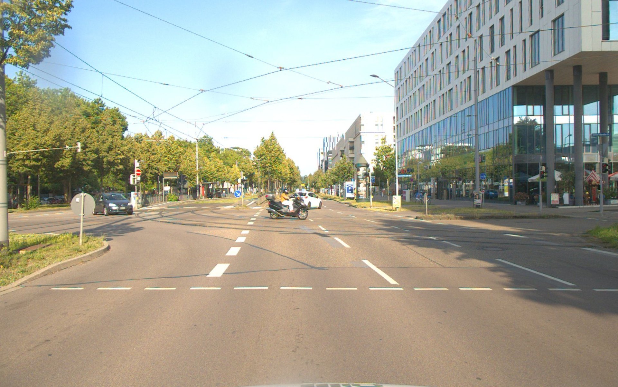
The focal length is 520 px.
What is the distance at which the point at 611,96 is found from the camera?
49297mm

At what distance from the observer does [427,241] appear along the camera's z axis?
48.7 feet

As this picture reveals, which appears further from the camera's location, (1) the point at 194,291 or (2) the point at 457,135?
(2) the point at 457,135

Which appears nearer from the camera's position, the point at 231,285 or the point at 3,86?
the point at 231,285

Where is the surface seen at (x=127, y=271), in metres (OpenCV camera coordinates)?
(-3.46, 1.43, 9.66)

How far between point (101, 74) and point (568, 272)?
67.9 feet

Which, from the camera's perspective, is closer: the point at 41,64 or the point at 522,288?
the point at 522,288

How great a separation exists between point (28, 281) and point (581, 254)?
1137cm

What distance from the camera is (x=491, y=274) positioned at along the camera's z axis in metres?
9.42

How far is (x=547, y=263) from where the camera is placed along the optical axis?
10.6 metres

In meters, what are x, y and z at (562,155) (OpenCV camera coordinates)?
(23.48, -3.09, 49.19)

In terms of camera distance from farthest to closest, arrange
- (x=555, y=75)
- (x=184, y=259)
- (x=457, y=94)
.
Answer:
1. (x=457, y=94)
2. (x=555, y=75)
3. (x=184, y=259)

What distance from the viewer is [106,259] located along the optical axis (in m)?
11.5

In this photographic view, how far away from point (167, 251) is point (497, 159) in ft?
150

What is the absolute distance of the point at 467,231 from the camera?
1890cm

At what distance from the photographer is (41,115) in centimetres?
5561

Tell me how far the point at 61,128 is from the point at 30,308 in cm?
5579

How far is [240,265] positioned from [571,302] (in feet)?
19.8

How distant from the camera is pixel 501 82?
51357 mm

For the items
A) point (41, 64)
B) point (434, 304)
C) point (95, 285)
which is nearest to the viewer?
point (434, 304)

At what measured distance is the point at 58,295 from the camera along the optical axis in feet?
24.9

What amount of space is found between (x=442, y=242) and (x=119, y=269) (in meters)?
8.76

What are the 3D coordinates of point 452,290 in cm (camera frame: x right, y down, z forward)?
(209, 144, 786)
